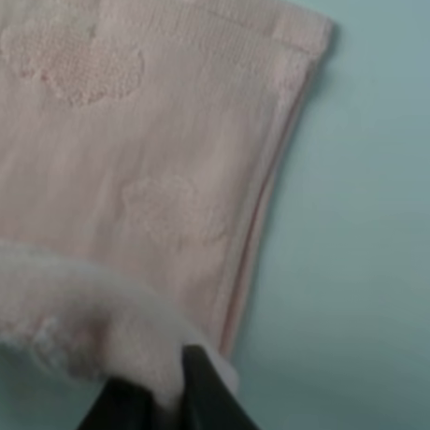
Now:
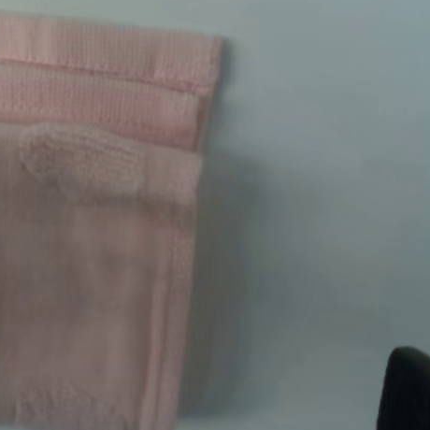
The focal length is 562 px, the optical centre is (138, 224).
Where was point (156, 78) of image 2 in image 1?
[274, 37]
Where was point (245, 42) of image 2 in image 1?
[352, 27]
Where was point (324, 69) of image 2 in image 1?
[411, 64]
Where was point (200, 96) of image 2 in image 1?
[310, 59]
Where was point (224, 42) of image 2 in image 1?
[336, 23]
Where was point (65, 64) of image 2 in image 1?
[203, 5]
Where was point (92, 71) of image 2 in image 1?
[223, 16]
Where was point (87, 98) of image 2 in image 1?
[214, 36]
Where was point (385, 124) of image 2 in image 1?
out of view
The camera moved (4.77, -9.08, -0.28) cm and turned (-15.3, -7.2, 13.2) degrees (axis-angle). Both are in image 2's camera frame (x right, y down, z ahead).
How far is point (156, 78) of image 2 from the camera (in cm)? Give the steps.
Match in image 1: (274, 37)
Lens distortion: small
Without the rotation = (274, 37) rotated by (15.3, 7.2, -13.2) degrees = (303, -204)
Disparity in y = -204 - 78 = -282 px
Pixels from centre = -204 - 224 = -428 px
Depth = (focal length * move down - pixels from centre * move ahead) / disparity = (562 * (-9.08) - (-428) * (-0.28)) / (-282) = (-5102.96 - 119.84) / (-282) = -5222.8 / (-282) = 18.5 cm
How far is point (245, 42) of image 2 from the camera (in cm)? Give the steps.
Match in image 1: (352, 27)
Lens distortion: small
Without the rotation = (352, 27) rotated by (15.3, 7.2, -13.2) degrees = (398, -249)
Disparity in y = -249 - 42 = -291 px
Pixels from centre = -249 - 224 = -473 px
Depth = (focal length * move down - pixels from centre * move ahead) / disparity = (562 * (-9.08) - (-473) * (-0.28)) / (-291) = (-5102.96 - 132.44) / (-291) = -5235.4 / (-291) = 18.0 cm
